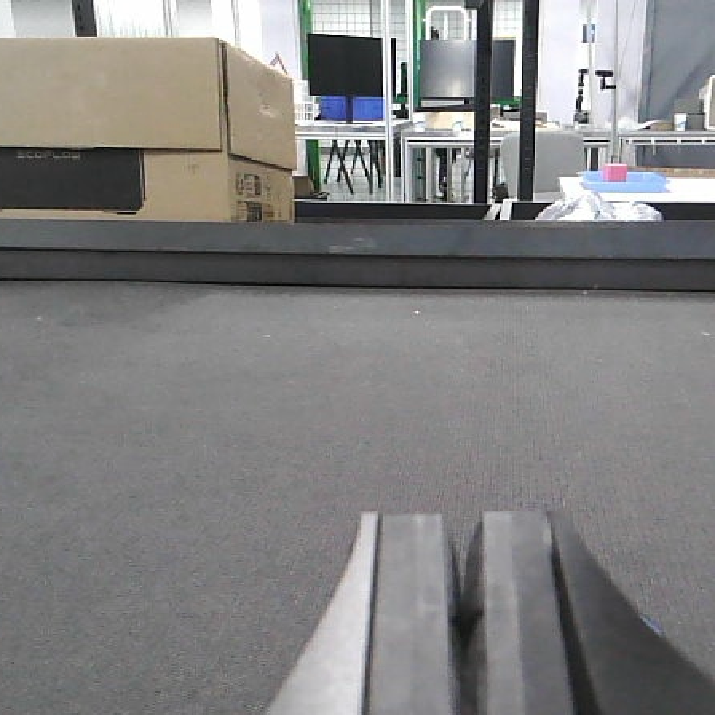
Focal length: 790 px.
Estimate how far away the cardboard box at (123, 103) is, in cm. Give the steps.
True size ≈ 20.6 cm
Edge pixels: (123, 39), (123, 214)
Size in the image = 214 - 39 = 175 px
Depth = focal length · true size / size in the image = 790 · 20.6 / 175 = 93.0 cm
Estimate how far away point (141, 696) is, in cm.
32.6
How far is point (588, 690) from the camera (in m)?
0.078
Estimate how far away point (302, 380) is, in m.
0.671
